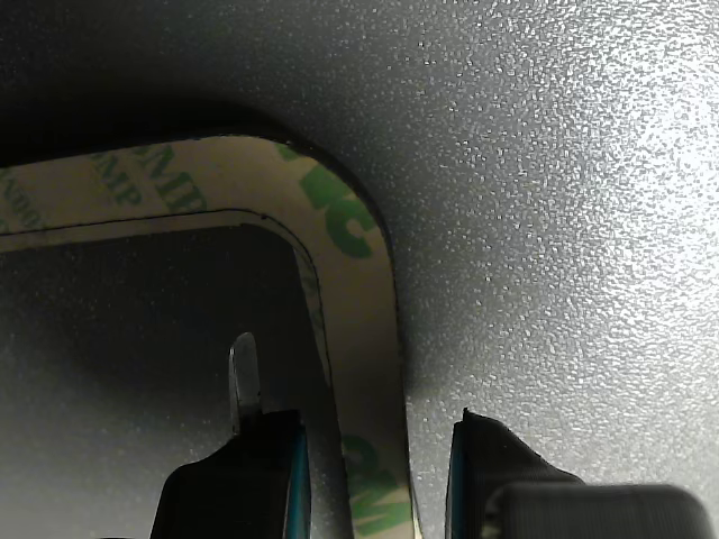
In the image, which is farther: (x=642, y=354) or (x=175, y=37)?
(x=642, y=354)

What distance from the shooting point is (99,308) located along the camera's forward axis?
13.4 cm

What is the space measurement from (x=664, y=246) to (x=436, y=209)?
0.041 m

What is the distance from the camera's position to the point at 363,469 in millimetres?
127

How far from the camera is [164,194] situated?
0.105 m

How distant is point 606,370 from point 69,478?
4.53 inches

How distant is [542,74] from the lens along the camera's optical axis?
0.114 meters

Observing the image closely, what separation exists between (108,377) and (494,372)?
2.88 inches

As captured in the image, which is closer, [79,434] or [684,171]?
[684,171]

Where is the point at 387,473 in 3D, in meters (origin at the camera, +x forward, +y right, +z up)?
(0.128, 0.002, -0.031)

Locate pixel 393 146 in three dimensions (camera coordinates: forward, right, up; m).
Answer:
(0.120, 0.003, 0.022)

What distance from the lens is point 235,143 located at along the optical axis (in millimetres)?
102

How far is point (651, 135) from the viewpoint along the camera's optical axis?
0.118 meters

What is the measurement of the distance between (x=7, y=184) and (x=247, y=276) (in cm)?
4.5

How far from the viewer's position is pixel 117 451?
0.491 feet

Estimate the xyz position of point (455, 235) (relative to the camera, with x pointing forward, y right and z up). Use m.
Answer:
(0.127, 0.014, 0.009)

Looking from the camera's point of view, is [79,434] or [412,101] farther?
[79,434]

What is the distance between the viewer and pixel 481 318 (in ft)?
0.441

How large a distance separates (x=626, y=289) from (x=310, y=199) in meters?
0.060

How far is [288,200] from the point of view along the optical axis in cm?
10.6
